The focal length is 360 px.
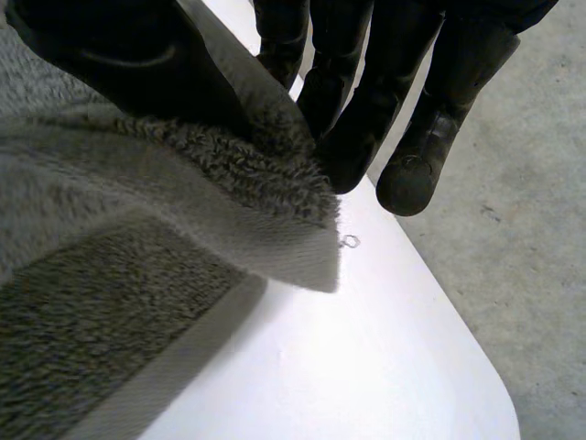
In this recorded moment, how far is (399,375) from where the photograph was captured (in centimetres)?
28.5

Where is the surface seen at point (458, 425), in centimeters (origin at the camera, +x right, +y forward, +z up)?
(14.8, 31.3, -18.3)

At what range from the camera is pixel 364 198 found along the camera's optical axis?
47.0 centimetres

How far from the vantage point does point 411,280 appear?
0.435 meters

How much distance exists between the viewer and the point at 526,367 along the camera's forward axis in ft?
1.562

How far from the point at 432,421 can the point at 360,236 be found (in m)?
0.178

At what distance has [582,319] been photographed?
43.8 centimetres

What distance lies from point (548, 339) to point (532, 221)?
15.6 cm

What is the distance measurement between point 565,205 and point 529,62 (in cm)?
17.4

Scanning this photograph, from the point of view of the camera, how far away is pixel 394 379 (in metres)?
0.276

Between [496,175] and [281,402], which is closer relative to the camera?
[281,402]

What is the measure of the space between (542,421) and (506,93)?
17.01 inches

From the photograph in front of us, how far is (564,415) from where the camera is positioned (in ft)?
1.526

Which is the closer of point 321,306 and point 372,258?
point 321,306

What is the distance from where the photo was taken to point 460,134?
464 millimetres

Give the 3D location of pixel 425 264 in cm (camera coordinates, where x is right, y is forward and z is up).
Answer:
(19.3, 51.2, -6.7)

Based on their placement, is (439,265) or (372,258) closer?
(372,258)

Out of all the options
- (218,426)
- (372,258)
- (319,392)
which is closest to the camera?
(218,426)

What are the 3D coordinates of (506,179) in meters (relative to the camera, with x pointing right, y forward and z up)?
(0.272, 0.449, 0.047)

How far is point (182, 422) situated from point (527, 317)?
18.94 inches

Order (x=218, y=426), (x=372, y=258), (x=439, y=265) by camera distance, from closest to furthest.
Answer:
(x=218, y=426)
(x=372, y=258)
(x=439, y=265)

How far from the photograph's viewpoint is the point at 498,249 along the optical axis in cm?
46.7

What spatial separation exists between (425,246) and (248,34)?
0.377 meters
